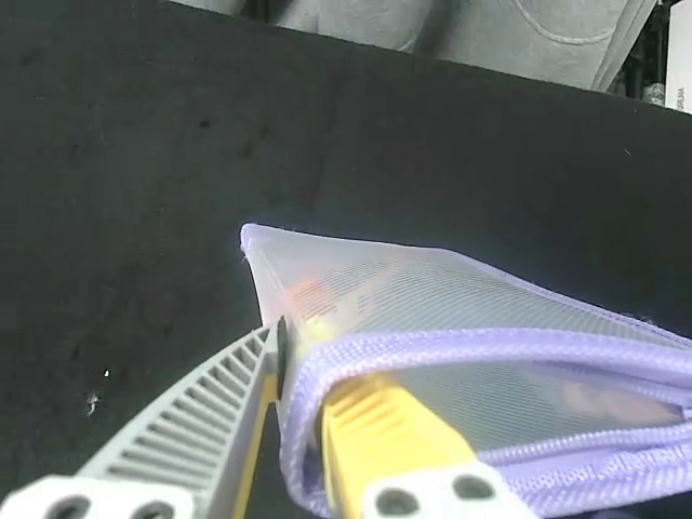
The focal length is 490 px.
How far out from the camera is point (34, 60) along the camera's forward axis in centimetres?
37.7

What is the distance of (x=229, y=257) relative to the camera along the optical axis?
1.078 feet

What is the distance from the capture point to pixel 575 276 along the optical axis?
32.6 centimetres

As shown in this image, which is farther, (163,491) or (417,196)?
(417,196)

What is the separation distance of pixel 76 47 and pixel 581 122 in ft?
1.272

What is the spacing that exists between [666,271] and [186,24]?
0.394 m

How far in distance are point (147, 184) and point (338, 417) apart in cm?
29.8

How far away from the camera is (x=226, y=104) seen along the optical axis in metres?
0.365

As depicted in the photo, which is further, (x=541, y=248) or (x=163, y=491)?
(x=541, y=248)

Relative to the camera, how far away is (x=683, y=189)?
0.345 metres

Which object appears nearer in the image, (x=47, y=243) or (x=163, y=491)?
(x=163, y=491)

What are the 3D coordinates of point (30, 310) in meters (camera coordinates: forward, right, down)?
(0.317, -0.203, 0.033)

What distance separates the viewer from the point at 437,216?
0.339 metres

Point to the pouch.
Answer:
(454, 314)

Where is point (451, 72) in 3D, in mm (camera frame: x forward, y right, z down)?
(372, 81, -142)

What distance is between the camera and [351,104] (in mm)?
365

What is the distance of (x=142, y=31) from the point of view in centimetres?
38.4

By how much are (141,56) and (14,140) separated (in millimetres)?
111
